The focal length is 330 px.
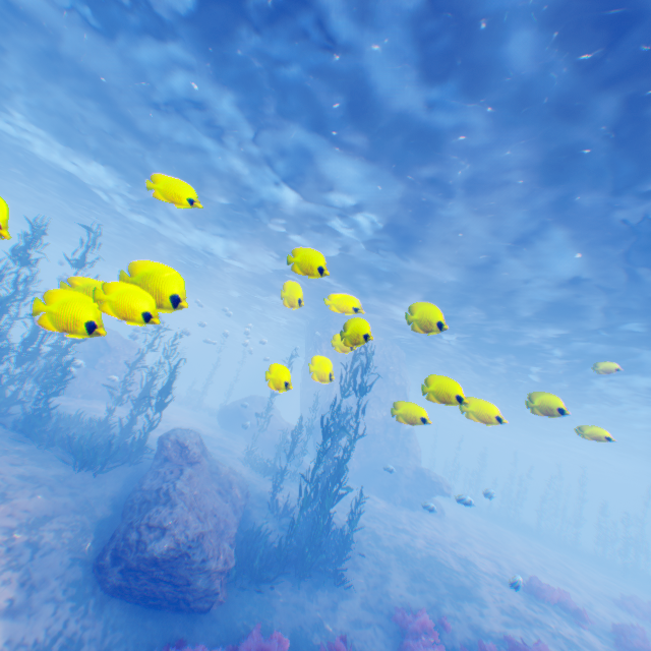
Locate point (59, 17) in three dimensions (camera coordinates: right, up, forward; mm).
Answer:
(-8306, 9608, 10164)

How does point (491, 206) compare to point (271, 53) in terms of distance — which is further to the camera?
point (491, 206)

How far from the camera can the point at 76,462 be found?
10.8 meters

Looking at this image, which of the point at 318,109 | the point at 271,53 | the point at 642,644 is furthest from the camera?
the point at 642,644

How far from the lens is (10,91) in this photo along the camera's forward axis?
14.7 meters

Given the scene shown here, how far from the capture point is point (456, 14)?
6742 mm

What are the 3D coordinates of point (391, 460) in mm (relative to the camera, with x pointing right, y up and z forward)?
(5338, -10966, 26484)

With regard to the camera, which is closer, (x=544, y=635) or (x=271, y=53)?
(x=271, y=53)

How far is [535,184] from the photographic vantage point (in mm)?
9812

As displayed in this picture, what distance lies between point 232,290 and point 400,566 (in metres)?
27.7

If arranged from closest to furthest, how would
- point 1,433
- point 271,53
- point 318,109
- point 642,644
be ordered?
point 271,53
point 318,109
point 1,433
point 642,644

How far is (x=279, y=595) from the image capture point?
10.4 meters

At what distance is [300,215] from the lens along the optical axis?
15.9 m

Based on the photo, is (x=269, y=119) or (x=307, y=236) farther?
(x=307, y=236)

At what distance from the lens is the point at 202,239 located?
23.5 metres

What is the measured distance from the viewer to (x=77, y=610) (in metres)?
7.06

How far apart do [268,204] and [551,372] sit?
2314 centimetres

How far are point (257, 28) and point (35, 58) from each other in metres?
10.2

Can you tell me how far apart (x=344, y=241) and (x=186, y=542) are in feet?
45.3

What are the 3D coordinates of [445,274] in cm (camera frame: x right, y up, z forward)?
(601, 258, 1638)

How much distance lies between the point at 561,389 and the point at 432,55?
28.0 meters

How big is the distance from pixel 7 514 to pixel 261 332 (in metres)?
44.5

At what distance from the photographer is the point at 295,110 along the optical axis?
10328 mm
